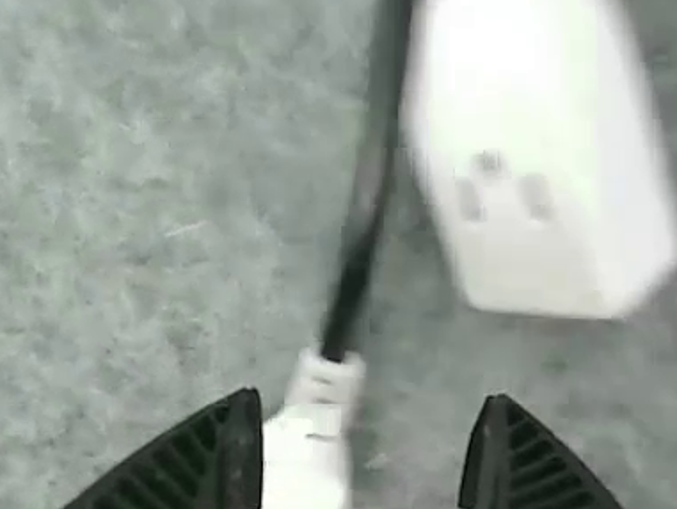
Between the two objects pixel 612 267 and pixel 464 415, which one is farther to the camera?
pixel 464 415

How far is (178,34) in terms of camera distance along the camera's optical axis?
0.427 feet

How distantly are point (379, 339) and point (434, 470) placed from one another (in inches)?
1.18

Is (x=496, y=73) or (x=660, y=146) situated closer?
(x=496, y=73)

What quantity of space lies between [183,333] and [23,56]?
55 mm

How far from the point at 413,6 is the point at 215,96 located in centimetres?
3.5

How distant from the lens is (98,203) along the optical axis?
0.461ft

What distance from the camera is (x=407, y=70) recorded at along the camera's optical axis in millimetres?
128

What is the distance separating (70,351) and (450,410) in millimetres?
73

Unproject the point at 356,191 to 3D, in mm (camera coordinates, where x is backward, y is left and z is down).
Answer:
(-140, -3, -11)

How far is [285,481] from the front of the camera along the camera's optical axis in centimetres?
14.7

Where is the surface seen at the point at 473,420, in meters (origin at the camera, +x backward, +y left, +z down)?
(-0.155, -0.026, 0.032)

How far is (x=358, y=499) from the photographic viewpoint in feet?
0.520

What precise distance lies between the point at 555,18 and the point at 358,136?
3.9cm

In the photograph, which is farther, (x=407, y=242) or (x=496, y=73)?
(x=407, y=242)

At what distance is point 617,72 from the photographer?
0.116 meters

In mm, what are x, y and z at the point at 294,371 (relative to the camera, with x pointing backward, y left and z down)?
(-151, 8, 22)

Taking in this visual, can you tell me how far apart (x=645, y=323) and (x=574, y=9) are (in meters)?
0.064

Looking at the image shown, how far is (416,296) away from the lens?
0.147 meters

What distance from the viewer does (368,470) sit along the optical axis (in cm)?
15.7

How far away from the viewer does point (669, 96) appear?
138 millimetres
